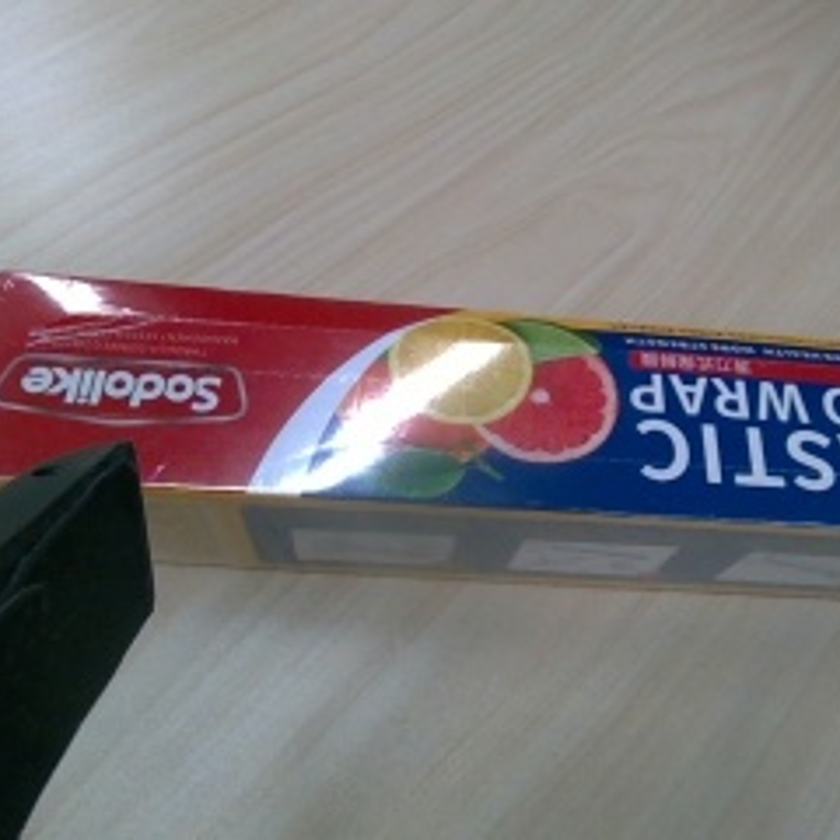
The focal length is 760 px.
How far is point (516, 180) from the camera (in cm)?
27.7
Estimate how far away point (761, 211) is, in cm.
28.7
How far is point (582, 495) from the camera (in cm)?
16.0
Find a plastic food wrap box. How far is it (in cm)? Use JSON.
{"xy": [369, 435], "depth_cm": 16.0}
